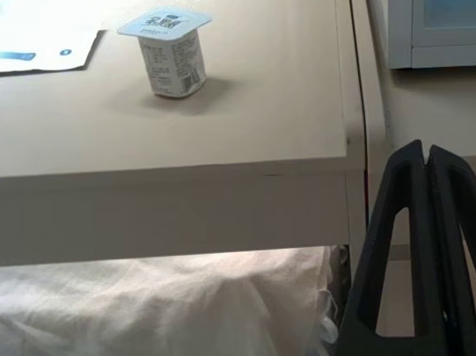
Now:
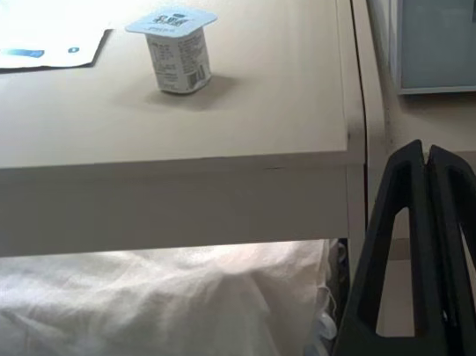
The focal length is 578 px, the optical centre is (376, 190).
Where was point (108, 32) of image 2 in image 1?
[101, 33]
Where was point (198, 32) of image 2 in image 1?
[192, 34]
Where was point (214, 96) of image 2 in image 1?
[209, 99]
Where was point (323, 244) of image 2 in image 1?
[324, 248]
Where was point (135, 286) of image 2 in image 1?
[134, 292]
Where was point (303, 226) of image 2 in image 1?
[303, 233]
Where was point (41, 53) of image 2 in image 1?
[32, 56]
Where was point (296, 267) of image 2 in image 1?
[296, 271]
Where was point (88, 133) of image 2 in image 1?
[79, 139]
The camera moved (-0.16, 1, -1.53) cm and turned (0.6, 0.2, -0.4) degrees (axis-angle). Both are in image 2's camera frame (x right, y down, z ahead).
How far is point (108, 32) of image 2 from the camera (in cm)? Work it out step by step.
Same point in image 1: (101, 33)
Lens distortion: small
With the camera's turn undone = (101, 33) rotated by (-0.6, -0.2, 0.4) degrees = (100, 37)
Disparity in x = 100 - 108 = -8 px, too small to triangulate
Depth by eye: about 64.9 cm
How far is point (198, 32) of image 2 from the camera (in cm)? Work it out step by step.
Same point in image 1: (192, 34)
Lens distortion: small
With the camera's turn undone = (192, 34) rotated by (-0.6, -0.2, 0.4) degrees = (191, 39)
Disparity in x = 191 - 198 = -7 px, too small to triangulate
Depth by eye: about 51.3 cm
